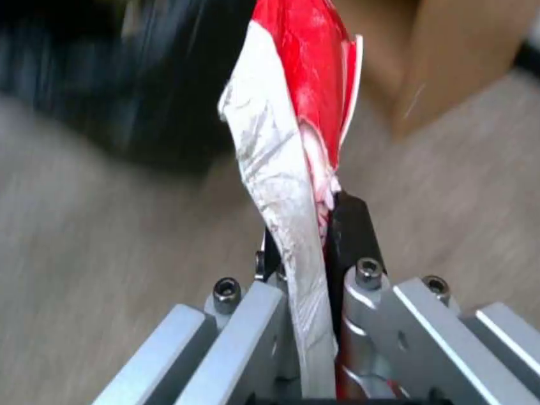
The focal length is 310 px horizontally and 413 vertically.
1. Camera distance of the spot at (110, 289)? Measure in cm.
37.5 centimetres.
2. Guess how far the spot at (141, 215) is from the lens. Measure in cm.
43.4 centimetres.
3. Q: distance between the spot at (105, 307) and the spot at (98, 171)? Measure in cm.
18.4 centimetres.
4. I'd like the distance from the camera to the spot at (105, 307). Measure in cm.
36.5 centimetres.
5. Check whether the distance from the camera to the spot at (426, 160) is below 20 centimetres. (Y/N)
N.
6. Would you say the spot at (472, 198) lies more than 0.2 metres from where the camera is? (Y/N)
Y.
